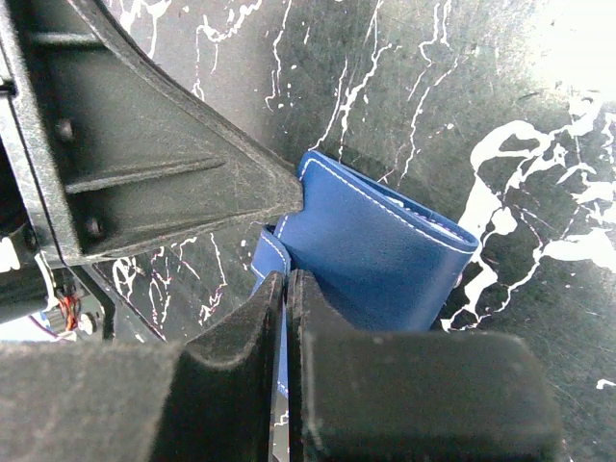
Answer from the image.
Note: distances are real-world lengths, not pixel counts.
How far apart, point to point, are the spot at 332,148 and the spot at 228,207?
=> approx 0.049 metres
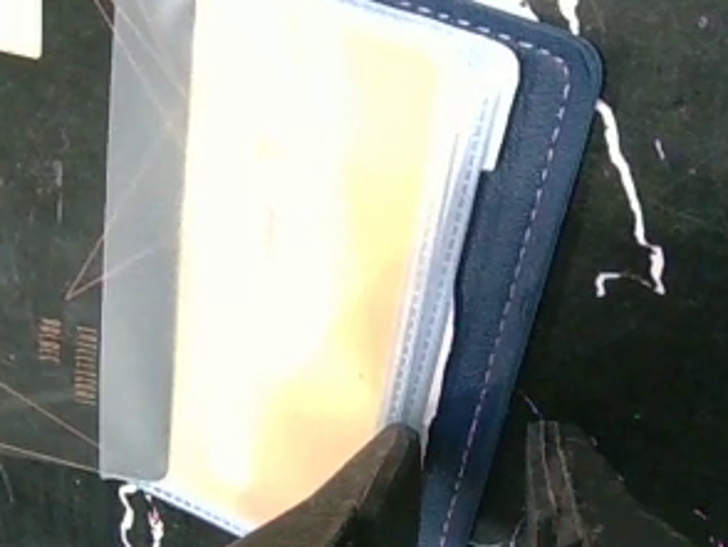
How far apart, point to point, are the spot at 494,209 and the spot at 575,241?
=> approx 0.012 metres
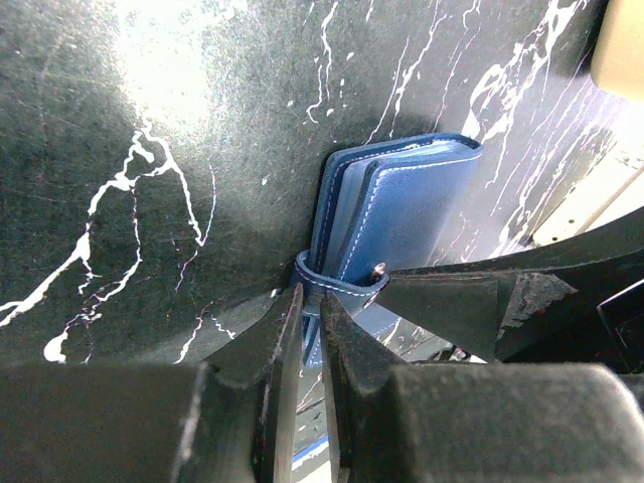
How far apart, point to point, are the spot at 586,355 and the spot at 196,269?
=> approx 0.153 metres
